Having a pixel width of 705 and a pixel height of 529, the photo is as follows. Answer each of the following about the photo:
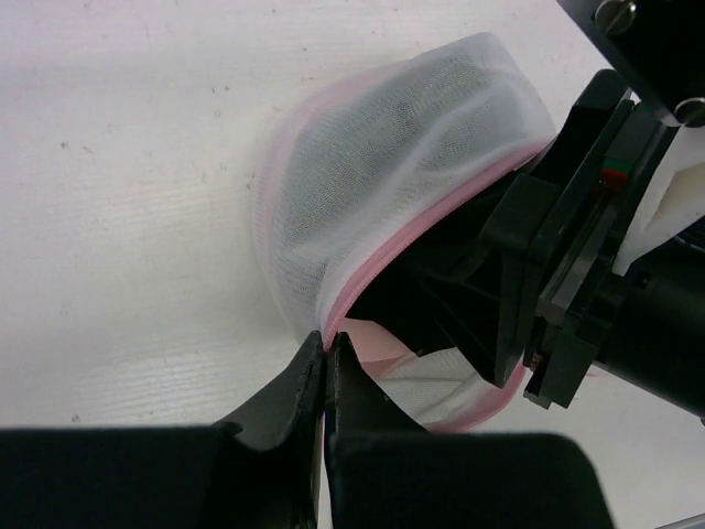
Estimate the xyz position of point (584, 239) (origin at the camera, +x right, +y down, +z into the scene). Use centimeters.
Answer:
(5.5, -0.7, 10.5)

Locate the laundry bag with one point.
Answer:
(386,165)

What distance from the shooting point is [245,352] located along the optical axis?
0.849 feet

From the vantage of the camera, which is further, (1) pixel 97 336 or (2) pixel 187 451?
(1) pixel 97 336

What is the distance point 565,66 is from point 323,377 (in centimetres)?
29.4

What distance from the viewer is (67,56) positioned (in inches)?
9.26

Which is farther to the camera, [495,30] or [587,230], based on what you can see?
[495,30]

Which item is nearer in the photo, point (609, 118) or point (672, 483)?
point (609, 118)

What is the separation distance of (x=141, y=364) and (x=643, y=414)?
13.75 inches

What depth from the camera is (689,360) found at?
10.8 centimetres

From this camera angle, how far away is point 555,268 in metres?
0.105

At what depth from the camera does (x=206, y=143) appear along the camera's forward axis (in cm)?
25.1

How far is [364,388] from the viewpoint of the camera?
95 millimetres

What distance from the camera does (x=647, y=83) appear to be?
0.075 m

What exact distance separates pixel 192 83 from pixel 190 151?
40 mm

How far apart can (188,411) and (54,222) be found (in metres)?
0.131

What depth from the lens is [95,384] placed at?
24.3 cm

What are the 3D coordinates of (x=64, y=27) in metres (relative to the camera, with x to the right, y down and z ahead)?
(-0.163, -0.133, 0.235)

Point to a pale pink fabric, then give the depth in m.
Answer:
(380, 344), 0.229 m
